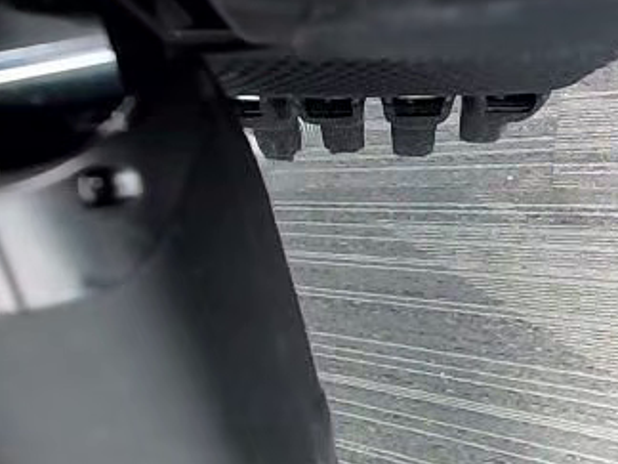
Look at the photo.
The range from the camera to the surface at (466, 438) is 66 cm.
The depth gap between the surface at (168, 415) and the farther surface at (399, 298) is 66 cm.
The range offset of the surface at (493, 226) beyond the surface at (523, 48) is 58 cm.
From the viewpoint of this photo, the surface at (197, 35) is 6 cm away.
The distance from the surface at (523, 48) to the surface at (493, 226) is 61 cm.
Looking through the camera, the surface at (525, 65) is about 8 cm away.
